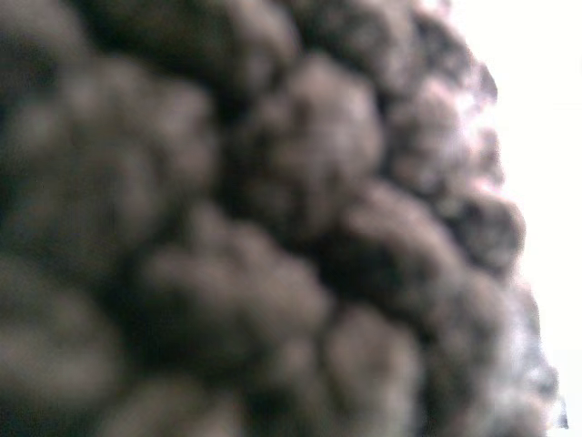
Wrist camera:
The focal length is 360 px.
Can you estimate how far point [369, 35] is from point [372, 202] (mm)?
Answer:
10 mm
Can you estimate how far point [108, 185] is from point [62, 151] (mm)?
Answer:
3 mm
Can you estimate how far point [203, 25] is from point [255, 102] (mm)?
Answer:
5 mm
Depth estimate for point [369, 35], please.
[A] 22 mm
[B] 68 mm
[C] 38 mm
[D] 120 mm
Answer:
A
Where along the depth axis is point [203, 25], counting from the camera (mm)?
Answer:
19 mm
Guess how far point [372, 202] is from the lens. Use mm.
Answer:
20 mm
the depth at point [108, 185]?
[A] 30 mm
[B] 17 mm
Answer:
B
